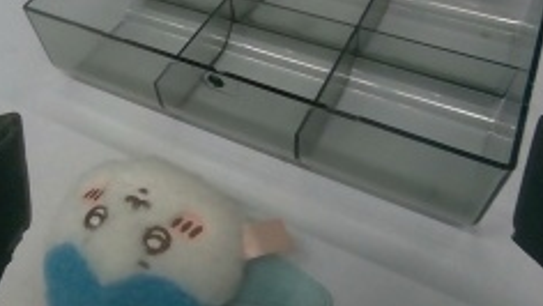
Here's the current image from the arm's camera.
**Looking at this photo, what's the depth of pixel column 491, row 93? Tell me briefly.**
Depth: 20.0 centimeters.

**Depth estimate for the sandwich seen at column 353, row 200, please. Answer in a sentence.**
The camera can't see the sandwich from here.

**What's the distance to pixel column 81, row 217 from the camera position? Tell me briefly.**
Estimated at 14.9 centimeters.

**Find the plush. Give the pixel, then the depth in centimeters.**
column 146, row 272, 13.9 centimeters

